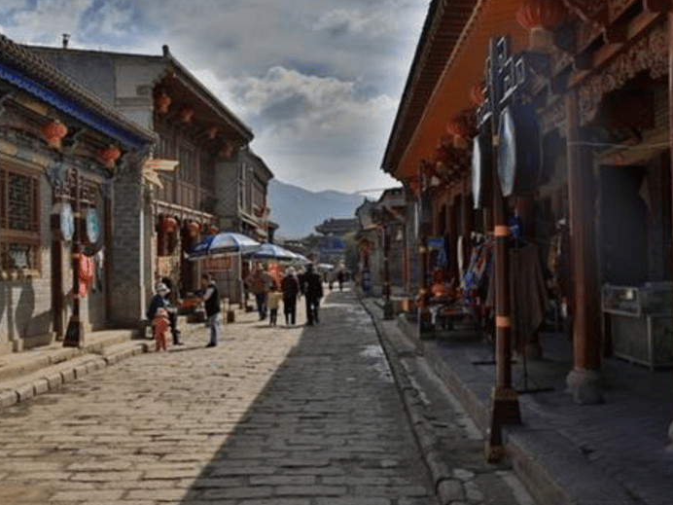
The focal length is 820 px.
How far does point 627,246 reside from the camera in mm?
11114

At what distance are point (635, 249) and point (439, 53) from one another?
12.4 ft

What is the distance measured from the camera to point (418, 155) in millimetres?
18240

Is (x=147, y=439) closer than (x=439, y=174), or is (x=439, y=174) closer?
(x=147, y=439)

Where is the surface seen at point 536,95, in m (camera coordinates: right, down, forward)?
(2.23, -1.75, 9.29)

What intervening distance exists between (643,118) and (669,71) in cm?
433

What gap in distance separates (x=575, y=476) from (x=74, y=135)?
13.9 m

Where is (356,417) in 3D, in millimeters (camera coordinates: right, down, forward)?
(225, 1879, 9363)

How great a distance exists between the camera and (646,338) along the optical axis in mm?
9847

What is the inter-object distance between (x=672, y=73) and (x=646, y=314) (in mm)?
4699

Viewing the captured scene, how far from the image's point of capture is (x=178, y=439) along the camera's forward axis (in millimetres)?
8221

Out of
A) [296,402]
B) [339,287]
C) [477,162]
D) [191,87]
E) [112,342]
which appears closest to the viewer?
[477,162]

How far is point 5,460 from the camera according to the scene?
24.3ft

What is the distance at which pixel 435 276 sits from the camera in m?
20.0

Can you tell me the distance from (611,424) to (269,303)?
62.7 ft

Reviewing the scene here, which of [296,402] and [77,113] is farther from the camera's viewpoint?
[77,113]

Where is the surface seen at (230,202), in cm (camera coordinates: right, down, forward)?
(-456, -212, 3508)

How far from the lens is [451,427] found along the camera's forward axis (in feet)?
27.0

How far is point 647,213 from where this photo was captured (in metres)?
10.8

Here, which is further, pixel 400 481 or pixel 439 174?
pixel 439 174

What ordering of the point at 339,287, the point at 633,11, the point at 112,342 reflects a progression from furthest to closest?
1. the point at 339,287
2. the point at 112,342
3. the point at 633,11

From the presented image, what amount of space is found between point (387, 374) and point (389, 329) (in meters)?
8.04

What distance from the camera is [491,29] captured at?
8.04 metres
